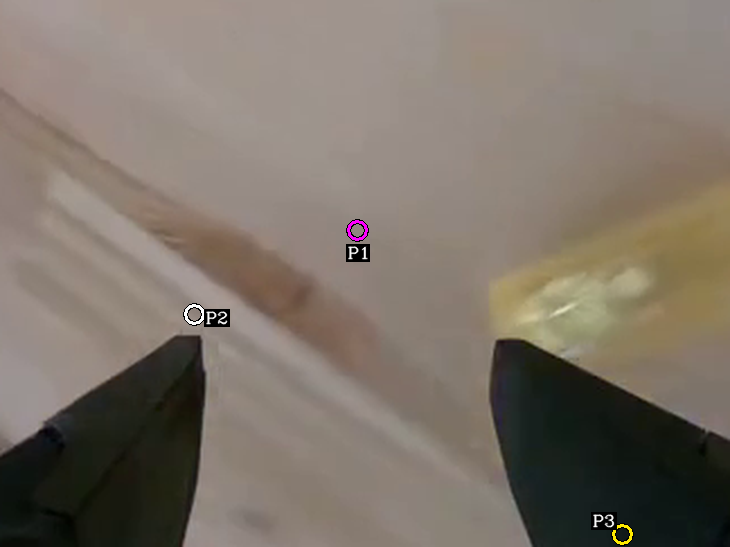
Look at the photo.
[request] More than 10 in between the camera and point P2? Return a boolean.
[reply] False
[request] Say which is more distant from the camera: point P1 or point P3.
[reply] Point P1.
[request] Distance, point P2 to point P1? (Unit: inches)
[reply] Roughly 2.1 in.
